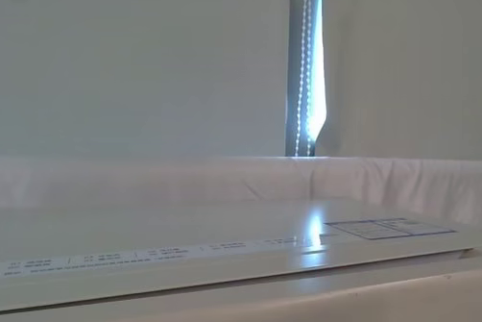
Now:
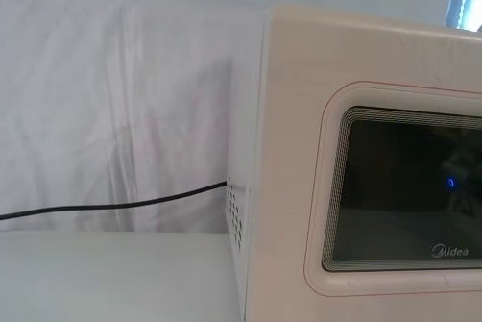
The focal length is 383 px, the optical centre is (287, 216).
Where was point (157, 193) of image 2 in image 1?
out of view
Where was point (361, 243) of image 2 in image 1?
out of view
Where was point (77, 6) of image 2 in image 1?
out of view
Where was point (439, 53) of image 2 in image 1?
out of view
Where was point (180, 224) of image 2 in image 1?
out of view
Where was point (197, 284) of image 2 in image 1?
out of view
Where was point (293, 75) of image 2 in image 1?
out of view
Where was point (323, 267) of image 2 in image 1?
out of view
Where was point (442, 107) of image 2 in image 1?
out of view
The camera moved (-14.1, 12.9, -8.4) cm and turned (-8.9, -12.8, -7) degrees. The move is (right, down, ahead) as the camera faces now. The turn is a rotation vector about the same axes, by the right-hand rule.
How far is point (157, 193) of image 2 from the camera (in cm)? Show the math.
Same point in image 1: out of view, so can't triangulate
Estimated depth ≈ 57.0 cm
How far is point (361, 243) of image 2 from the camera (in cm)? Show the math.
Same point in image 1: out of view, so can't triangulate
Estimated depth ≈ 29.3 cm
